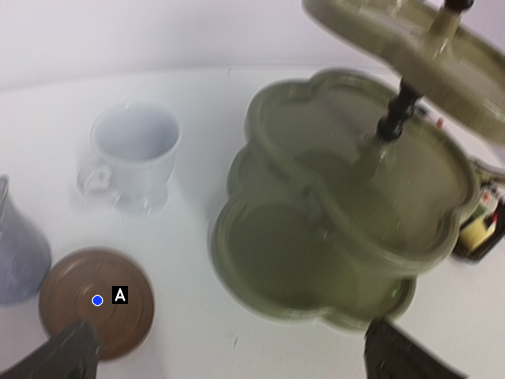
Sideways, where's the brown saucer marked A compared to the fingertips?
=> 12.5 cm left
